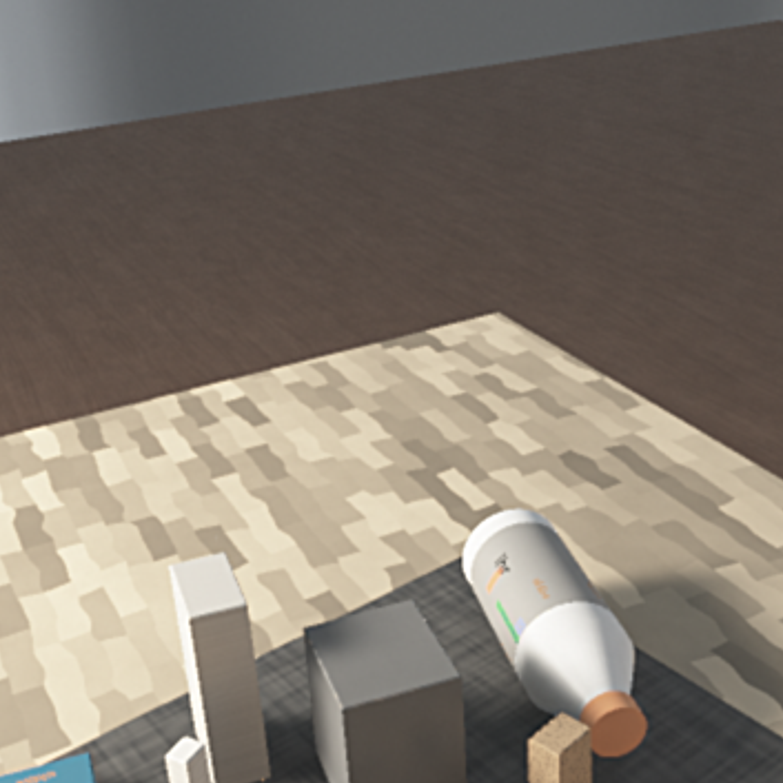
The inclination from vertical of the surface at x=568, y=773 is 0°.
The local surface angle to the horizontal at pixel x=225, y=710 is 90°.
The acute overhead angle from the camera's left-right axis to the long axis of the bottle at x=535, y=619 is 77°.
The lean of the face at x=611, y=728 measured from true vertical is 0°.
